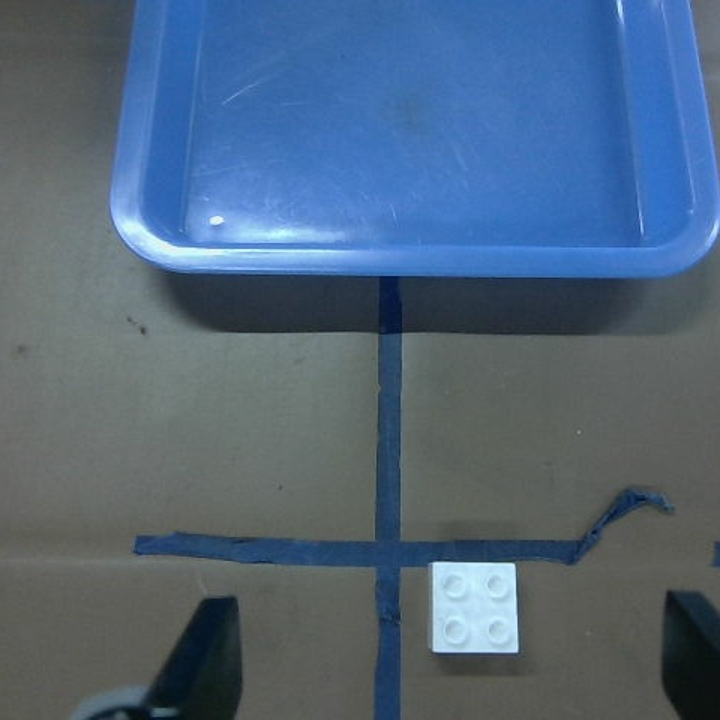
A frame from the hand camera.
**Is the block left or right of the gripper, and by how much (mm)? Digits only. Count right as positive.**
16

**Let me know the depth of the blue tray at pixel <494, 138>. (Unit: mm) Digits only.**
346

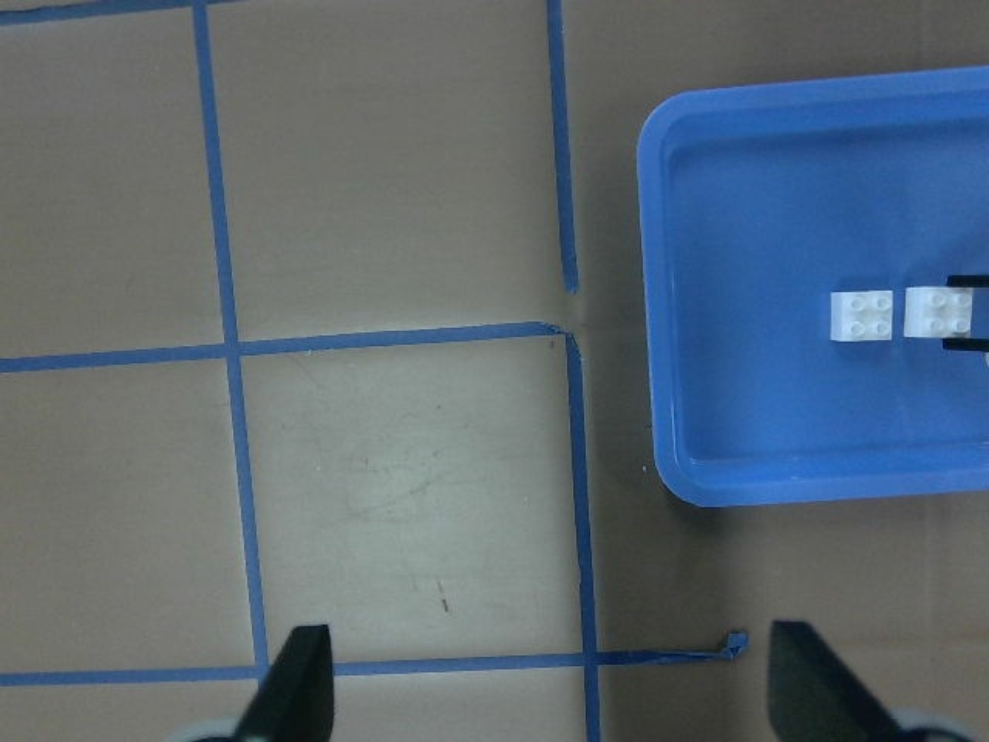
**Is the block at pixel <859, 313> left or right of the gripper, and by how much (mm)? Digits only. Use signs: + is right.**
223

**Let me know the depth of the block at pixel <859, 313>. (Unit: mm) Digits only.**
466

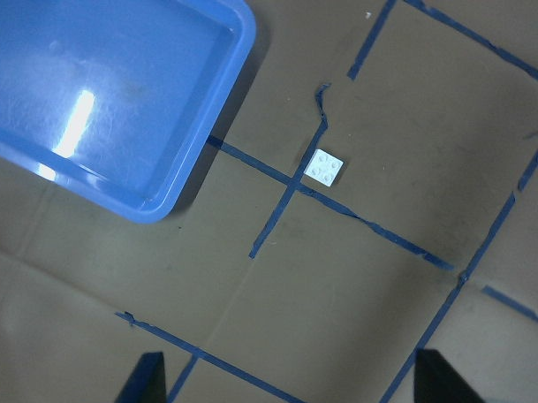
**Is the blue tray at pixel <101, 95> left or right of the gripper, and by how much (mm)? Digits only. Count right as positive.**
-191

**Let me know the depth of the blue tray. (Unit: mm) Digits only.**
465

